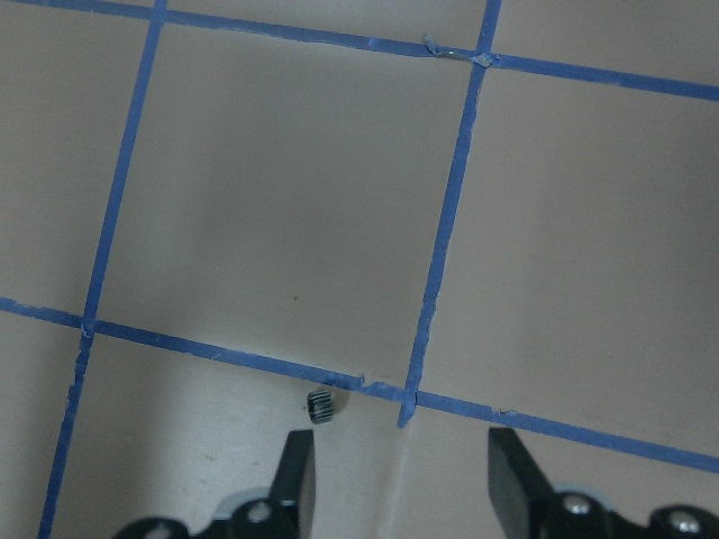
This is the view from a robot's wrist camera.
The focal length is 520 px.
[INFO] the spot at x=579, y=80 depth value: 14.1 in
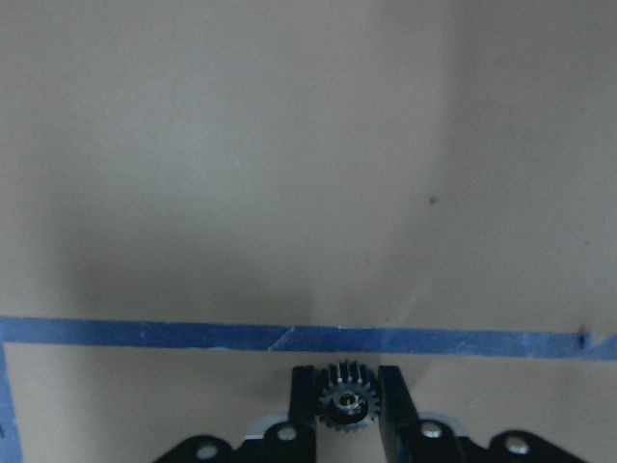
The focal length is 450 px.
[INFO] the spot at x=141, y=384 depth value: 6.3 in
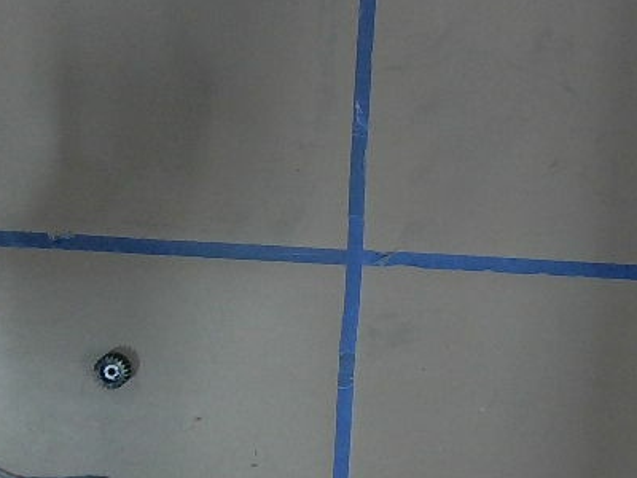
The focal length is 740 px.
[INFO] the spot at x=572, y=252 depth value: 18.6 in
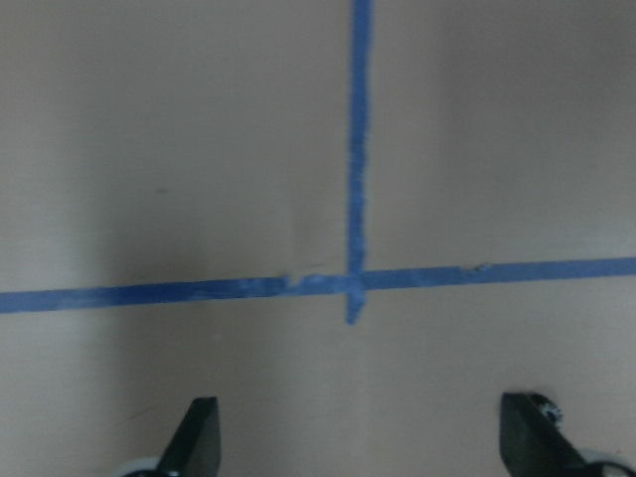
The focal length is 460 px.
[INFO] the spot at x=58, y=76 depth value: 8.1 in
